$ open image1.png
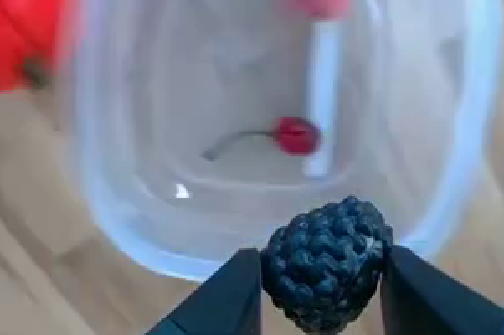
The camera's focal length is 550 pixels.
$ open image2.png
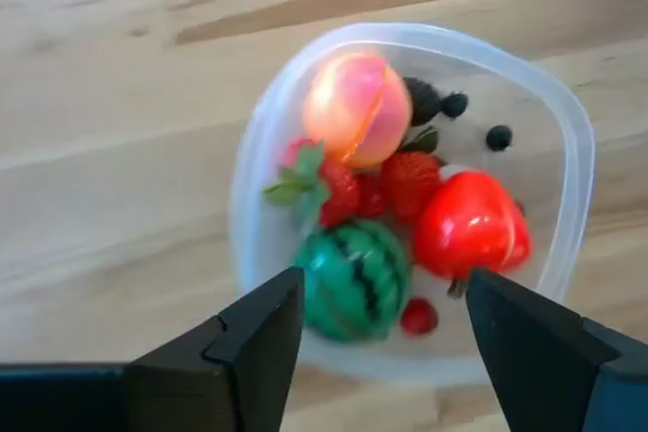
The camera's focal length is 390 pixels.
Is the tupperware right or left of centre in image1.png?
left
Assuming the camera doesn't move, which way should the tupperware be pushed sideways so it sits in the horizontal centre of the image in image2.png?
left
